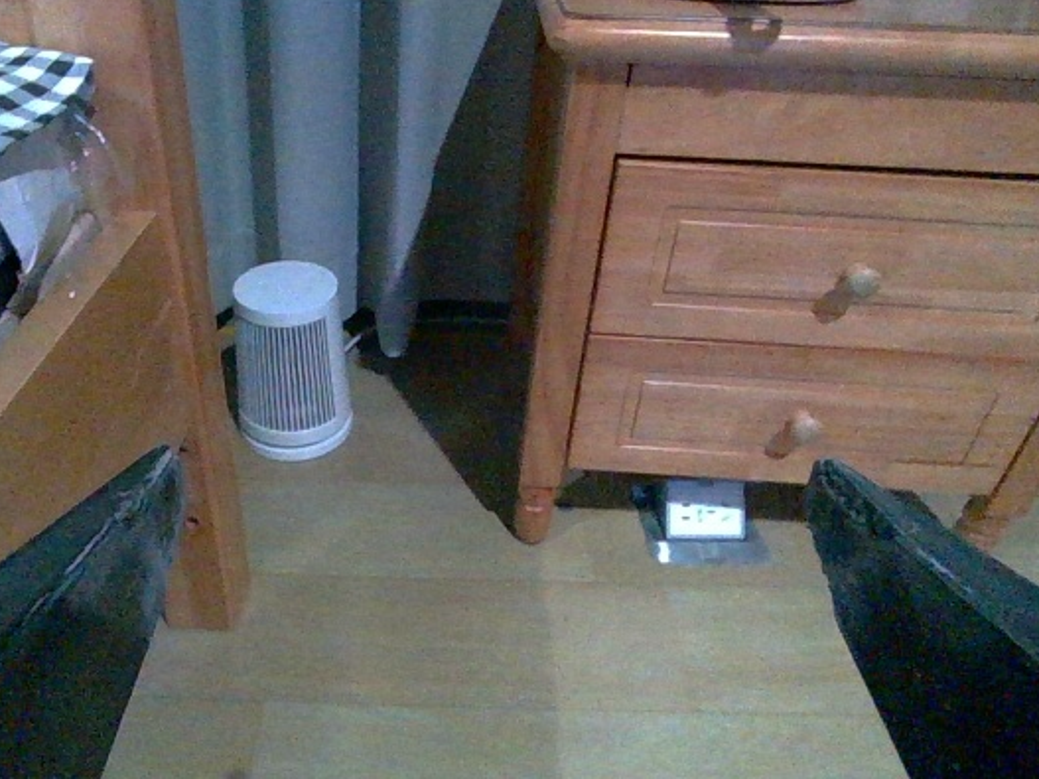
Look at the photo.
In standard image coordinates, is the x value of the small white ribbed cylinder at pixel (286, 357) greater than half the image width?

no

Printing this photo line by line beginning at the top, would the small white ribbed cylinder at pixel (286, 357) start printing later than the grey socket block at pixel (702, 519)?

no

Which side of the grey socket block at pixel (702, 519), left or right in the image, would need padding to protect it from a sideways knock against the small white ribbed cylinder at pixel (286, 357)?

left

